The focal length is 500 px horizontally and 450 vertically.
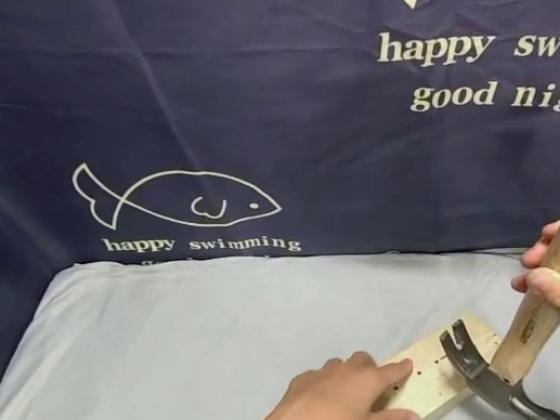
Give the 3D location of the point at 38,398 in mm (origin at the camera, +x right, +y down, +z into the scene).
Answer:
(-266, 235, 604)

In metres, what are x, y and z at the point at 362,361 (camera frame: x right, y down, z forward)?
(0.077, 0.161, 0.464)

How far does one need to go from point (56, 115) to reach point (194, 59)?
17.7 cm

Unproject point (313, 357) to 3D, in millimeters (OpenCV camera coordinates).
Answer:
(37, 189, 573)

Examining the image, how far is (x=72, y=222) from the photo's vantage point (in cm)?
68.7

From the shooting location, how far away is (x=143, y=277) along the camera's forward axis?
2.391 ft

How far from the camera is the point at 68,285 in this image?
73.1 cm

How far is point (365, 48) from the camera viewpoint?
426mm

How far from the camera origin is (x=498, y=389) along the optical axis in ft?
1.291

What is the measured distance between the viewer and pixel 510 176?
0.481 metres

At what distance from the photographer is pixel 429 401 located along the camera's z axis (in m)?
0.462

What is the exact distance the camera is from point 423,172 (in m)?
0.507

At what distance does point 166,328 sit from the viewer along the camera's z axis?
65.3cm

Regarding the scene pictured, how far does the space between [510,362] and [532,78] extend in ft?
0.869
